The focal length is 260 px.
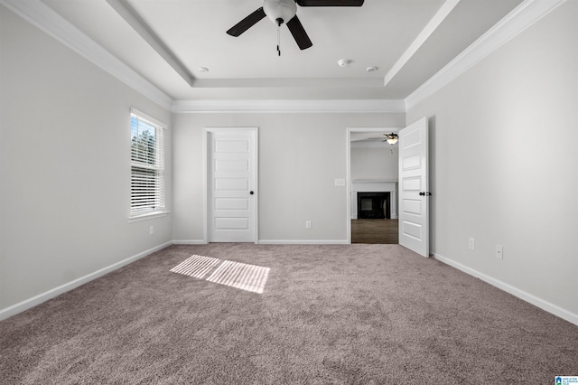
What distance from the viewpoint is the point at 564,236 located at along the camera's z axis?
77.0 inches

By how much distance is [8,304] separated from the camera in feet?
6.43

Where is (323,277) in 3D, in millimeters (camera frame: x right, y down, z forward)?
(383, 931, 2881)

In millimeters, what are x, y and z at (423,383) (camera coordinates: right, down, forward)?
(648, 923, 1263)

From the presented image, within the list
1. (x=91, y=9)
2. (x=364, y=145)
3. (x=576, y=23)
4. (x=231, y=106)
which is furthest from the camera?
(x=364, y=145)

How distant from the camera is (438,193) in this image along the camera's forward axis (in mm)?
3570

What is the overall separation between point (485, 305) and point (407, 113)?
3.37 m

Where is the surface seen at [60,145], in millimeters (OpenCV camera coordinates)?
(-2107, -436, 2406)

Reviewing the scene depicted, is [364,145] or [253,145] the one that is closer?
[253,145]

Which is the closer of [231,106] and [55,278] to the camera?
[55,278]

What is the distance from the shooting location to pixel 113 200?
10.2ft

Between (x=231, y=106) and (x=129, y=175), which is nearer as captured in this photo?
(x=129, y=175)

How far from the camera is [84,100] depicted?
8.82 feet

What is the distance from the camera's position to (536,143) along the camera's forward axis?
7.13 ft

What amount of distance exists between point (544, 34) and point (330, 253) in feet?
10.5

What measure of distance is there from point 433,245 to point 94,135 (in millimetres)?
4469

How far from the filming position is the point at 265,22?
262 cm

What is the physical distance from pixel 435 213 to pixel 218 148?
11.9 ft

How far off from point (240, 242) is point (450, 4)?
4.15 meters

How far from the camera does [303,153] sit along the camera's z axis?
4.59 meters

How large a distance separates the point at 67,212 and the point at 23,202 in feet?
1.36

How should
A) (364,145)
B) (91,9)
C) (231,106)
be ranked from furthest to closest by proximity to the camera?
(364,145), (231,106), (91,9)

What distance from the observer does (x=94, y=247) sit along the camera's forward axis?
2.82 m
